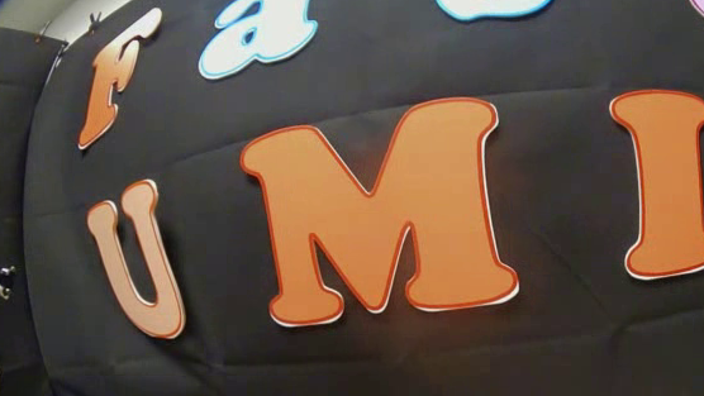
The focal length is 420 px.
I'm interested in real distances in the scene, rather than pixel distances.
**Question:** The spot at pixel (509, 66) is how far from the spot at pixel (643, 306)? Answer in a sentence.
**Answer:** The distance is about 18.9 inches.

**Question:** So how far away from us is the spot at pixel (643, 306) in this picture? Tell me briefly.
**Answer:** Close to 18.9 inches.

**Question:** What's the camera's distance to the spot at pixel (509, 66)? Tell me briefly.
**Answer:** Close to 22.6 inches.

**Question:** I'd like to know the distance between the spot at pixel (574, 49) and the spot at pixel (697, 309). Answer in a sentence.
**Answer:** They're about 21.0 inches apart.

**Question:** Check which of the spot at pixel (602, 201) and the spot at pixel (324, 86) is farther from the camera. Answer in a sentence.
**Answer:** The more distant is the spot at pixel (324, 86).

